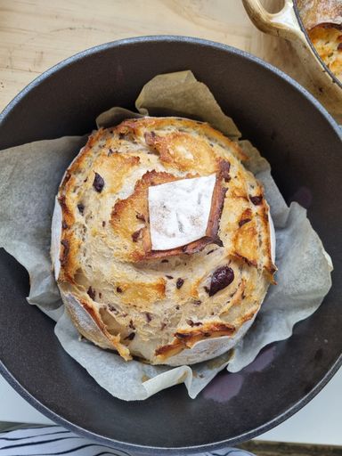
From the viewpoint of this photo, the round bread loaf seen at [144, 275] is 77 centimetres away.
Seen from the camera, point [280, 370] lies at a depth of 82 centimetres.
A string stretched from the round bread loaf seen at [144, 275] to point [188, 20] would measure 27 centimetres.
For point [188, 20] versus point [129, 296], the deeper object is point [188, 20].
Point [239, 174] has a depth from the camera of 80 centimetres.
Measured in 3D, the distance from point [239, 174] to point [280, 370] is 18 centimetres.
